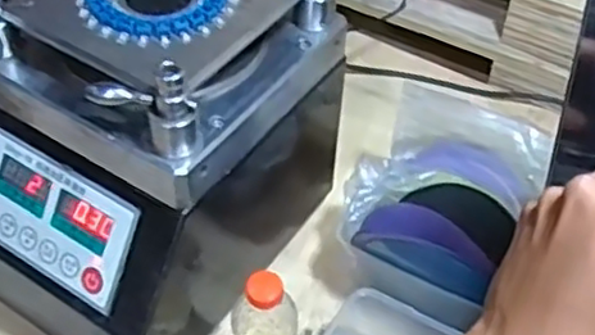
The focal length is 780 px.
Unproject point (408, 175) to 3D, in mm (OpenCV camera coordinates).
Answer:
(101, 6, 712)

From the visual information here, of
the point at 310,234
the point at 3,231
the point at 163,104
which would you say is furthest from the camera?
the point at 310,234

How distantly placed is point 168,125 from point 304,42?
0.528 ft

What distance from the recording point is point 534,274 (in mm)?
372

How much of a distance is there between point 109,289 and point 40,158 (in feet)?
0.373

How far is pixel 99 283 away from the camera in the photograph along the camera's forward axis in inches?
23.00

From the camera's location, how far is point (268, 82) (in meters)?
0.594

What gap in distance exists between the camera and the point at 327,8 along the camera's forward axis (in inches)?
24.41

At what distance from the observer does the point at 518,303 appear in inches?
14.72

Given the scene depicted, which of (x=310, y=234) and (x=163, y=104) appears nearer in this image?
(x=163, y=104)

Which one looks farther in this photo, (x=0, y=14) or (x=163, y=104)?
(x=0, y=14)

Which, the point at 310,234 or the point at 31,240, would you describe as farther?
the point at 310,234

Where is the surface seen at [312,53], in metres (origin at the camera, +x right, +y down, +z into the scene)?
(0.012, -0.091, 0.620)

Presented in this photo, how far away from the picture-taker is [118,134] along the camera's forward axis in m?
0.541

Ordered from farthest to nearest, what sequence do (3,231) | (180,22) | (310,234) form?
(310,234), (3,231), (180,22)

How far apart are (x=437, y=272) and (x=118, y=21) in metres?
0.343

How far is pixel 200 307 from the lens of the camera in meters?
0.726

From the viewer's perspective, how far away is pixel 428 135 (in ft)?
2.334

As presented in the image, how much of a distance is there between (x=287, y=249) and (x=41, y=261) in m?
0.248

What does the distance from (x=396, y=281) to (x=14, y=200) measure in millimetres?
327

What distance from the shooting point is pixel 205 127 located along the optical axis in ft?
1.794

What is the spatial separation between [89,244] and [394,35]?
0.680m

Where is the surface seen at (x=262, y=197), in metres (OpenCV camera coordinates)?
(-0.035, 0.029, 0.794)
